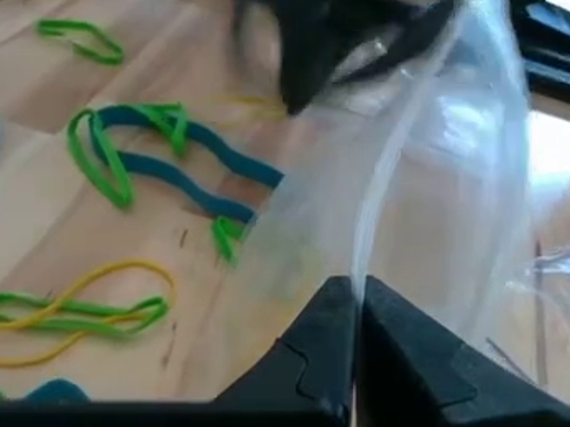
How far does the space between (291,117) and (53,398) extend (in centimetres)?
25.4

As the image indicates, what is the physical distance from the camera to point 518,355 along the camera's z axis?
0.285m

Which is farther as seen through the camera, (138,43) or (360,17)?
(138,43)

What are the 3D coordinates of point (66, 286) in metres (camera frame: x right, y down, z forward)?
(-0.106, 0.035, 0.260)

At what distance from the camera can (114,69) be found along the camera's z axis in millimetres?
398

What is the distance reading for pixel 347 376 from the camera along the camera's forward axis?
2.59 inches

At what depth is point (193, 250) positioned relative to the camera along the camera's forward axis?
29.2 cm

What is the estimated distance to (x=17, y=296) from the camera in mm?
248

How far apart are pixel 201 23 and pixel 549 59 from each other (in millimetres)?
349

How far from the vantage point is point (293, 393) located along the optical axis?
0.200 feet

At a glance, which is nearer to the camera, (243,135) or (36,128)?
(36,128)

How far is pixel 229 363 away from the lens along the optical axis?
0.248m

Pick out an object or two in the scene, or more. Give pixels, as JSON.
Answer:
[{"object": "green band", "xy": [74, 306]}, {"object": "clear plastic bag", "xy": [460, 158]}]

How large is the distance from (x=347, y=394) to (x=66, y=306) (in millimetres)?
219

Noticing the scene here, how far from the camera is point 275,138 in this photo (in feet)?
1.237

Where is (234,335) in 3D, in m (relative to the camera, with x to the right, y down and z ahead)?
(-0.024, 0.059, 0.258)

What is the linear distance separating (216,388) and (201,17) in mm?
359
